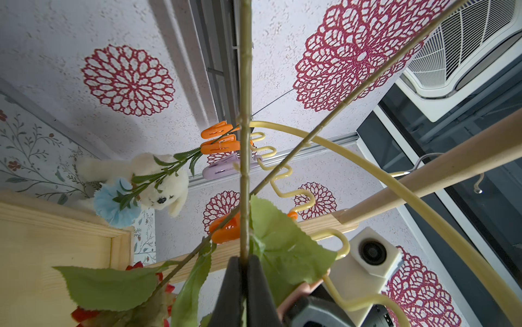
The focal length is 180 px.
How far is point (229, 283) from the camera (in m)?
0.074
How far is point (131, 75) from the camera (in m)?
0.385
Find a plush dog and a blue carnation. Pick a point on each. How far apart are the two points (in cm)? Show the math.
Plush dog: at (95, 169), depth: about 41.0 cm
Blue carnation: at (120, 219), depth: about 35.2 cm
Gap in the image plane: about 13.2 cm
Depth gap = 41.0 - 35.2 = 5.8 cm
Distance = sqrt(gap in the image plane^2 + depth gap^2) = sqrt(13.2^2 + 5.8^2) = 14.4 cm
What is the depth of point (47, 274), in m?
0.282
